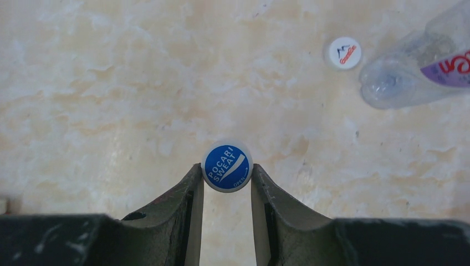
If you convert top-origin pixel y to y-up coordinates using y' = height - y, which has the smaller y', the blue-topped bottle cap at x=226, y=166 or the loose white cap at x=342, y=52? -> the blue-topped bottle cap
If the image were spun a whole turn in its own plane, would the blue-topped bottle cap at x=226, y=166 lie to the right or left of the loose white cap at x=342, y=52? -> left
Would a hand coming straight in from the right edge of the frame pass the loose white cap at x=342, y=52's horizontal position before reaching the blue-topped bottle cap at x=226, y=166's? -> yes
If the two objects were actually the same size, which would look smaller in the image, the loose white cap at x=342, y=52 or the blue-topped bottle cap at x=226, y=166? -> the loose white cap
Towing the blue-topped bottle cap at x=226, y=166 and the loose white cap at x=342, y=52 away from the lens together, is the loose white cap at x=342, y=52 the trailing one? -> no
